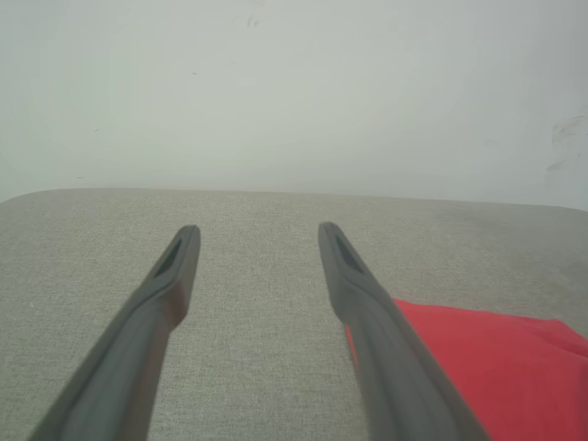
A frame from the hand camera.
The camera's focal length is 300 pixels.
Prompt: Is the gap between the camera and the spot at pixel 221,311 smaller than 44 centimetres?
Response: Yes

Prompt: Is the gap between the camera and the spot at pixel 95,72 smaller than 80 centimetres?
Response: Yes

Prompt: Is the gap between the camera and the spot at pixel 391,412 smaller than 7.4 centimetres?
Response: Yes

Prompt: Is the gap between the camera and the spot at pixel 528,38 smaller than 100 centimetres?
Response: Yes

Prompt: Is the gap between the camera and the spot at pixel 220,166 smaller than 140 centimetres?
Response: Yes

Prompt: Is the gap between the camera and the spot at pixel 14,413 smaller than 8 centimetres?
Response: No

